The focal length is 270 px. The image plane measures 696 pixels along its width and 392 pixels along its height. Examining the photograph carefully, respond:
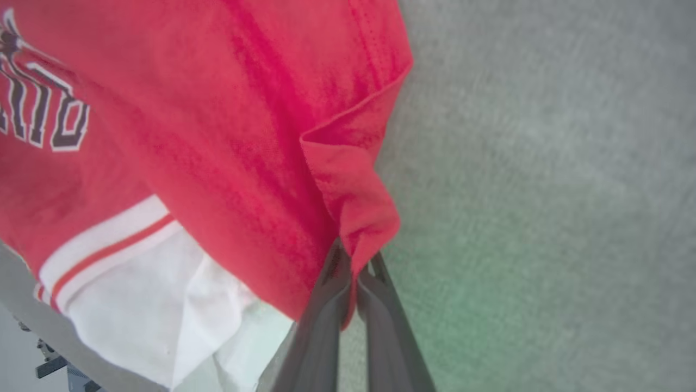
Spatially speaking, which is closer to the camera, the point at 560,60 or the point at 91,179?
the point at 560,60

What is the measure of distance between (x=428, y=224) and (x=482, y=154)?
3.4 cm

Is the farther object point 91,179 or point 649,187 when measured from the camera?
point 91,179

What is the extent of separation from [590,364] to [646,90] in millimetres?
108

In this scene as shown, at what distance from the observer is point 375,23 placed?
96mm

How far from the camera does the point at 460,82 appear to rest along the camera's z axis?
0.104 m

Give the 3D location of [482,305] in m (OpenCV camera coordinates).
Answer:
(0.055, 0.045, 0.109)

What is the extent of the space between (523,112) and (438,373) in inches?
4.47

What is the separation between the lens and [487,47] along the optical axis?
10.2cm

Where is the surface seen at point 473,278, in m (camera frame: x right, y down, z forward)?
(0.051, 0.034, 0.108)

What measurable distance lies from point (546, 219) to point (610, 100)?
0.050m

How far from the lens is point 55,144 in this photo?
12.9 centimetres

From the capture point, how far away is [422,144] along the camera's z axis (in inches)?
4.23

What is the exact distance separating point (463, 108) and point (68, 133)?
18.4 cm

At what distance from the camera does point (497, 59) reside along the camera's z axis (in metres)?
0.101

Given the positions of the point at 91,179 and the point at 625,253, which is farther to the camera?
the point at 91,179

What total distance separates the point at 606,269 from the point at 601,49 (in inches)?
3.26

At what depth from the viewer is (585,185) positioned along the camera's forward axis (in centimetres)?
9.9

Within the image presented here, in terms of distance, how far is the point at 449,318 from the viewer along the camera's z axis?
11.2 centimetres

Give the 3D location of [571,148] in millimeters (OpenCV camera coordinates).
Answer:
(84, -17, 99)

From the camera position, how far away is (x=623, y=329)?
0.100 meters
